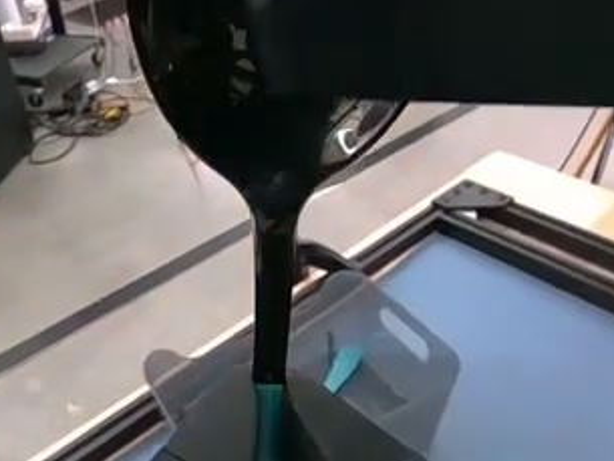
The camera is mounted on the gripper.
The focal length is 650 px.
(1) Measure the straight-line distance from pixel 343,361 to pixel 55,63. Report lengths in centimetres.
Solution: 295.9
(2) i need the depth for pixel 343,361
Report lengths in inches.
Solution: 21.9
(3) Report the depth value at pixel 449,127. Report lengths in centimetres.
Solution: 272.0
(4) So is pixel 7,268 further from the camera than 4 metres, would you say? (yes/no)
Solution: no
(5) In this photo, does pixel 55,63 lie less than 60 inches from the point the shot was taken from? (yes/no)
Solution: no
